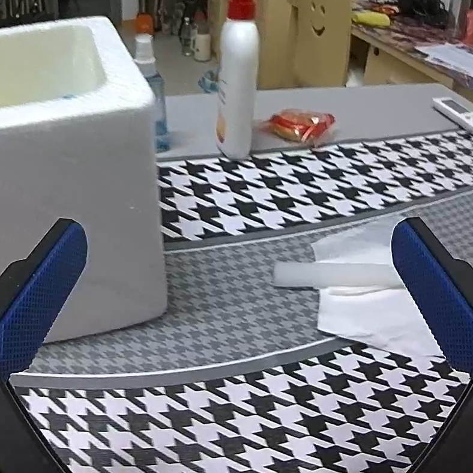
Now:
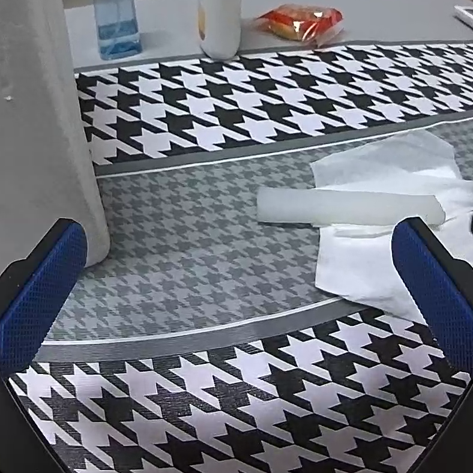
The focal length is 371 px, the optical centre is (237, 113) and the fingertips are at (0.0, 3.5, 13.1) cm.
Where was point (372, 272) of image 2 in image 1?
[359, 318]
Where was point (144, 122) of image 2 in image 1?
[180, 211]
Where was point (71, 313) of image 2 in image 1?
[138, 353]
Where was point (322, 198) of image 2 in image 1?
[321, 269]
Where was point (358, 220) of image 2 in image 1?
[349, 283]
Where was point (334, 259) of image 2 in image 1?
[330, 310]
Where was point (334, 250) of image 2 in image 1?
[330, 304]
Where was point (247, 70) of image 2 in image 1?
[257, 168]
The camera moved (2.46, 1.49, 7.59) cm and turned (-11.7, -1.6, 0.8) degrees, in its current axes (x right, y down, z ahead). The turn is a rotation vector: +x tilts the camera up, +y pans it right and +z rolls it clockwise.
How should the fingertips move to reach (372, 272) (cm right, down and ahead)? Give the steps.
Same point in image 1: (359, 318)
Lens distortion: too large to triangulate
Estimated depth ~ 16.2 cm
Right of the camera ~ 6.6 cm
Down from the camera ~ 7.8 cm
Offset = (right, down, depth) - fingertips = (6.6, 7.8, 16.2) - (0.0, 3.5, 13.1) = (6.6, 4.3, 3.1) cm
Between the fingers? no
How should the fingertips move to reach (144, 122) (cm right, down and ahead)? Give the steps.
Same point in image 1: (180, 211)
Lens distortion: small
With the camera's turn undone = (180, 211) rotated by (11.7, 1.6, -0.8) degrees = (193, 134)
Parallax in x = 193 - 144 = 49 px
Pixels from centre = 193 - 237 = -44 px
Depth = (focal length * move right - pixels from centre * move ahead) / parallax = (371 * 2.46 - (-44) * 7.59) / 49 = (912.66 - (-333.96)) / 49 = 1246.62 / 49 = 25.4 cm
Right of the camera = (x - centre x) * depth / focal length = (144 - 237) * 25.4 / 371 = -6.4 cm
Down from the camera = (y - centre y) * depth / focal length = (122 - 113) * 25.4 / 371 = 0.6 cm
Offset = (right, down, depth) - fingertips = (-6.4, 0.6, 25.4) - (0.0, 3.5, 13.1) = (-6.4, -2.9, 12.3) cm
Between the fingers? no
